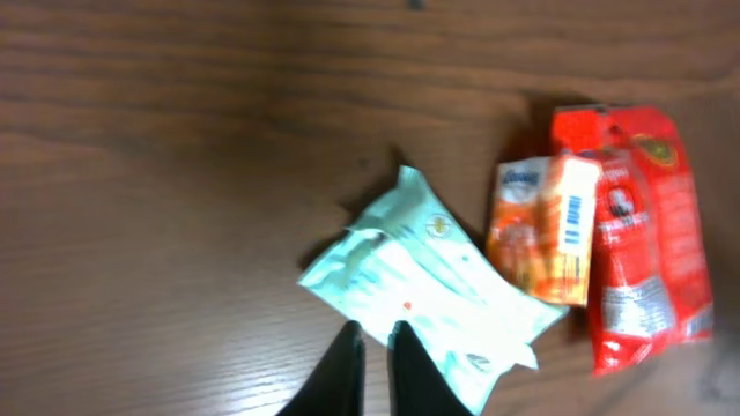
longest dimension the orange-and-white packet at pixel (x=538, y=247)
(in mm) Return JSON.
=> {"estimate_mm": 72}
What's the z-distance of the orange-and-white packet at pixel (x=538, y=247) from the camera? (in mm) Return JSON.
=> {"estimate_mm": 192}
